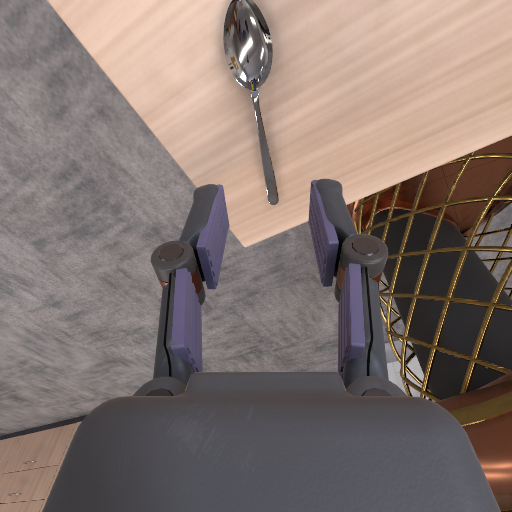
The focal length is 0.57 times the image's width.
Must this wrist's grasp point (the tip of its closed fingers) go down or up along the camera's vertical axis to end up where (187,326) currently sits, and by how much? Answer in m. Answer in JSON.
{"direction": "down", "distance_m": 0.036}

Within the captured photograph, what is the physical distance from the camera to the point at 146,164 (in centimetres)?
104.2

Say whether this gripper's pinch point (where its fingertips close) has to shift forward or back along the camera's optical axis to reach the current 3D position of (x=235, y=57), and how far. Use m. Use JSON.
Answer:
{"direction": "forward", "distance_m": 0.049}

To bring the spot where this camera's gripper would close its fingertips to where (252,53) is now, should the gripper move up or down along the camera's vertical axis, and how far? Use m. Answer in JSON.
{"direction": "up", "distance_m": 0.109}

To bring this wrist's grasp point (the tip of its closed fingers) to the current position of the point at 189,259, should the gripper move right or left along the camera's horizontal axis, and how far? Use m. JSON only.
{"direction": "left", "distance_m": 0.028}

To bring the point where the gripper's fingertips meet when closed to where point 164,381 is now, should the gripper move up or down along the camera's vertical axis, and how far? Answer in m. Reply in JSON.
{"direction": "down", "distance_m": 0.045}

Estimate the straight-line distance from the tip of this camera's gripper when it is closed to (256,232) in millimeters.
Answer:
150

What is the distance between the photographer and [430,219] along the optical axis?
2.839 feet

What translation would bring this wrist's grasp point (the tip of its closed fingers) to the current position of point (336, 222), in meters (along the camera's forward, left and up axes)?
(-0.025, -0.024, -0.003)

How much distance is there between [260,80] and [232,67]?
0.061 feet

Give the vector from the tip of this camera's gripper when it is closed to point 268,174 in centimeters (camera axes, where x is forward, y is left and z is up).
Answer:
(10.3, -0.5, 4.9)

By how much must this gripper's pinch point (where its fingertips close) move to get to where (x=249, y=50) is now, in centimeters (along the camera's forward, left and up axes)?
(4.8, 0.9, 11.0)

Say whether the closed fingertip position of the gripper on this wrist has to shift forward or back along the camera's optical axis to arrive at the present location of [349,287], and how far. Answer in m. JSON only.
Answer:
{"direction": "back", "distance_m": 0.046}

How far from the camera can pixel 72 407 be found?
8.688 ft

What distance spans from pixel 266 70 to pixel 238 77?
0.018 m

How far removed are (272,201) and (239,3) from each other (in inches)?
5.21

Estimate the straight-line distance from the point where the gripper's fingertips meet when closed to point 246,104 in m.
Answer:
0.115

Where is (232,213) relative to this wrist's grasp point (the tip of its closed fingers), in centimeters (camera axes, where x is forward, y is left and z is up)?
(13.5, 2.6, 2.3)

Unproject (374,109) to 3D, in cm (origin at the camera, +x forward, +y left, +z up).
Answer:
(20.8, -8.2, 10.1)

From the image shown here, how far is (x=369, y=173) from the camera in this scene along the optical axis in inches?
9.48
